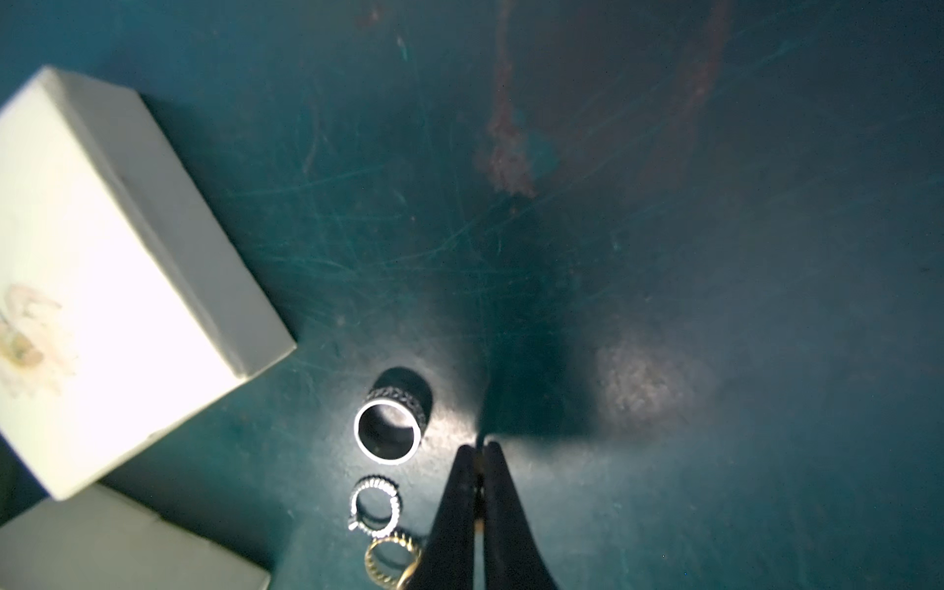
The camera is 0.096 m above the table.
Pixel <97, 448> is 0.021 m above the table.
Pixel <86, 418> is 0.022 m above the table.
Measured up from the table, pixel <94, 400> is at 0.022 m.
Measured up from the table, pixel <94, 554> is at 0.019 m.
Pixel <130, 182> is 0.018 m above the table.
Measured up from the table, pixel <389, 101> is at 0.000 m.
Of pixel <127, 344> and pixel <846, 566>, pixel <127, 344> is higher.
